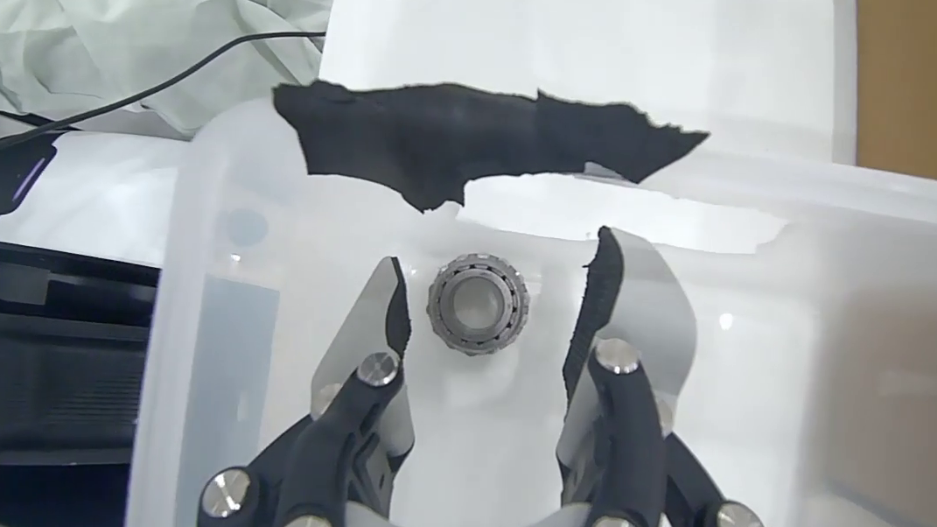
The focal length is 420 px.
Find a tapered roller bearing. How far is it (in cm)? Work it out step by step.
Pixel: (478, 312)
Edges: (427, 305), (528, 305)
Span in pixels = 528 - 427 = 101 px
True span ≈ 3.6 cm
Distance = focal length × true span / span in pixels = 420 × 3.6 / 101 = 15.0 cm
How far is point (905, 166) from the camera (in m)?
0.129
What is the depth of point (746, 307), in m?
0.153
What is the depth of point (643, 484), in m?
0.064
